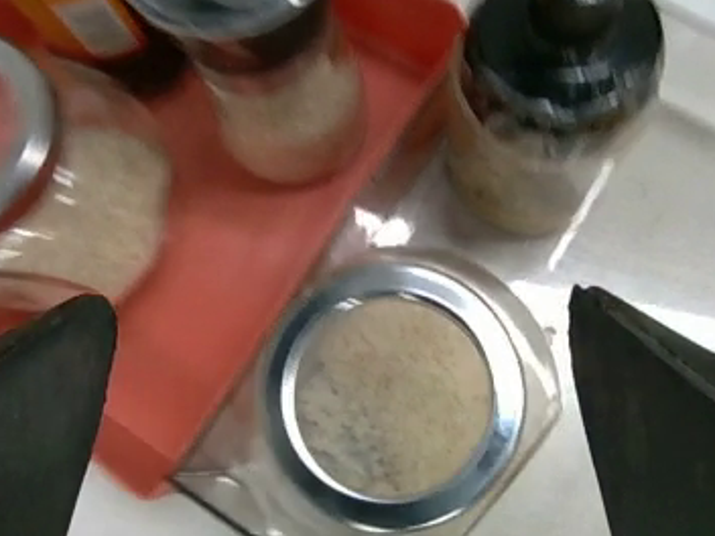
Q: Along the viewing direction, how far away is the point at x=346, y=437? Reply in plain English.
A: The camera is separated from the point at x=346, y=437 by 21.3 centimeters.
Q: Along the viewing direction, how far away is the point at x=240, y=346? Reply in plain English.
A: The camera is separated from the point at x=240, y=346 by 31.9 centimeters.
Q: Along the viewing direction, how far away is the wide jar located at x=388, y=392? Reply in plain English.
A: The camera is separated from the wide jar located at x=388, y=392 by 21.4 centimeters.
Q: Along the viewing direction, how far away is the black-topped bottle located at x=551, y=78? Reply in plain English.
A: The camera is separated from the black-topped bottle located at x=551, y=78 by 21.5 centimeters.
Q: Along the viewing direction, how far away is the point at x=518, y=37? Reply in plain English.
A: The camera is separated from the point at x=518, y=37 by 21.6 centimeters.
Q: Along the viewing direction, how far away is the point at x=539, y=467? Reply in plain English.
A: The camera is separated from the point at x=539, y=467 by 30.4 centimeters.
